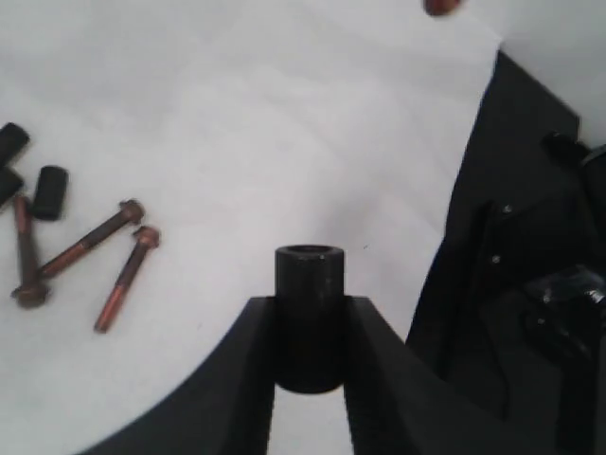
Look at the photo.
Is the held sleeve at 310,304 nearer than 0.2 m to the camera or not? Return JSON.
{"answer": true}
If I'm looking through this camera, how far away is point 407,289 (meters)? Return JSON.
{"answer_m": 0.416}
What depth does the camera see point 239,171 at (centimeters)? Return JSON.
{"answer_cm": 38.8}
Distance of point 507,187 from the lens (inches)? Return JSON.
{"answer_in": 21.2}
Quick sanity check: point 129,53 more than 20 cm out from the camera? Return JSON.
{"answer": true}
